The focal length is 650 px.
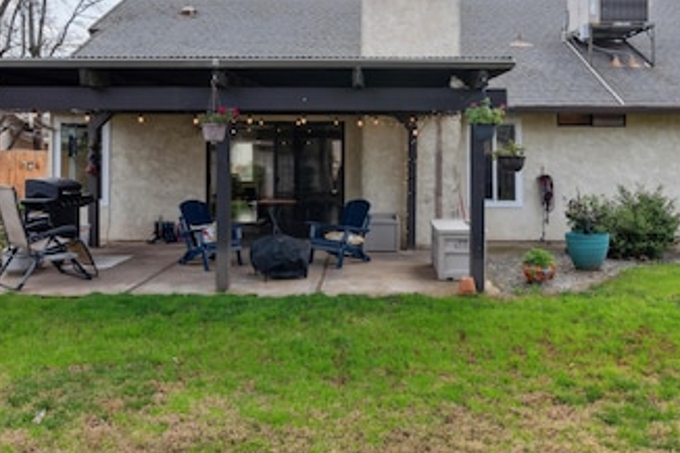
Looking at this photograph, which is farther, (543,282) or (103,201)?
(103,201)

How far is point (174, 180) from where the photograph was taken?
11.5 meters

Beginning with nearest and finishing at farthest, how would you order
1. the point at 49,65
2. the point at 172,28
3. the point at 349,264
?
the point at 49,65 → the point at 349,264 → the point at 172,28

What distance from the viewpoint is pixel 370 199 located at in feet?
35.7

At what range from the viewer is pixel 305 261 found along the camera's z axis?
7934 millimetres

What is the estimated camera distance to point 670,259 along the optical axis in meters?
9.65

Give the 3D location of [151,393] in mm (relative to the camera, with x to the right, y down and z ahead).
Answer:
(-1254, 1099, 4524)

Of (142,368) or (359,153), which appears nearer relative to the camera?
(142,368)

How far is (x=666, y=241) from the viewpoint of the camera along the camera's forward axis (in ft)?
31.1

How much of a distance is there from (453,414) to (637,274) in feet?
16.8

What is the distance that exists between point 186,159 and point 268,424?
8147mm

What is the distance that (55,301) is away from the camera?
682cm

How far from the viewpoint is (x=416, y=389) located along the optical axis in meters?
4.56

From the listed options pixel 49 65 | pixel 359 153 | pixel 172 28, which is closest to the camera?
pixel 49 65

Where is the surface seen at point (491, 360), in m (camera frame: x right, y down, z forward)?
(1.18, 1.02, 5.16)

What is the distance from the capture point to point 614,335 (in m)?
5.71

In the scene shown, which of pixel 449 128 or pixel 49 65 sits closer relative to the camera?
pixel 49 65

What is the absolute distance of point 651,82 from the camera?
36.7 feet

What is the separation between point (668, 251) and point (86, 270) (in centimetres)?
854

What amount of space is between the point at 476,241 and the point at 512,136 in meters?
4.24

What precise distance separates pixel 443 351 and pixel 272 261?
2950 millimetres

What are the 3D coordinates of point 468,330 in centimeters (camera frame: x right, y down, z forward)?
(113, 90, 581)

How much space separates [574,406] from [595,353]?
42.9 inches
